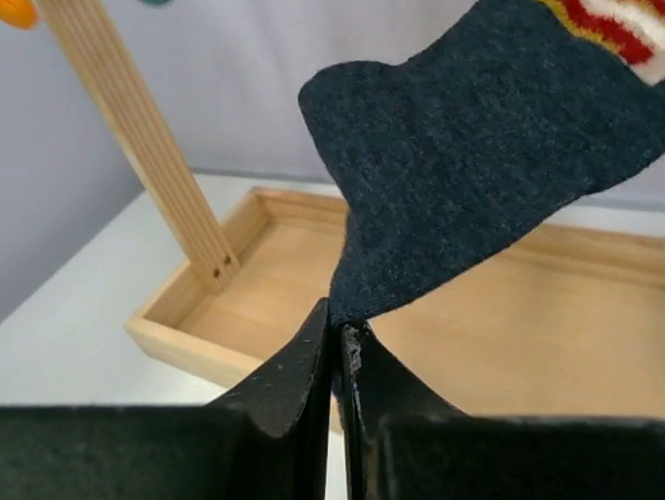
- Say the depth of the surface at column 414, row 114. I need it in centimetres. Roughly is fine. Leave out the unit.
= 16
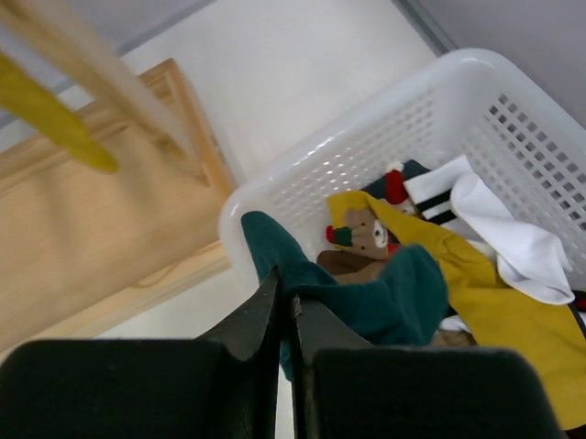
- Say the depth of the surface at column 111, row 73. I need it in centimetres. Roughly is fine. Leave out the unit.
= 23
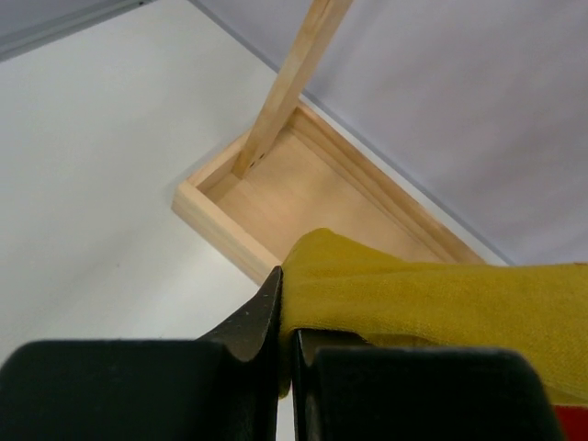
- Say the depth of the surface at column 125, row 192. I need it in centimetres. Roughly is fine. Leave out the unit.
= 40
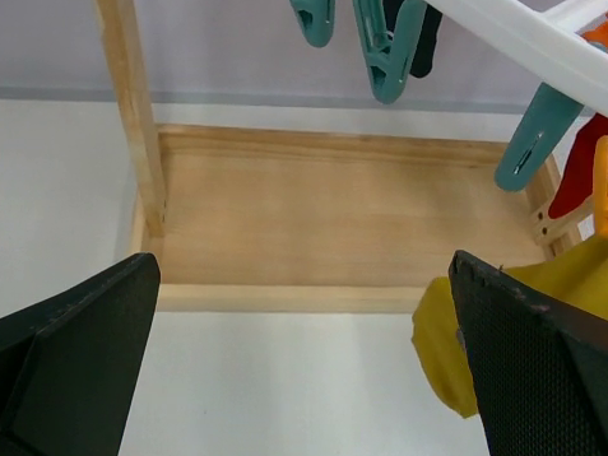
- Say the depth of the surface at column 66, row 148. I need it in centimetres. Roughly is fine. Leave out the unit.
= 66
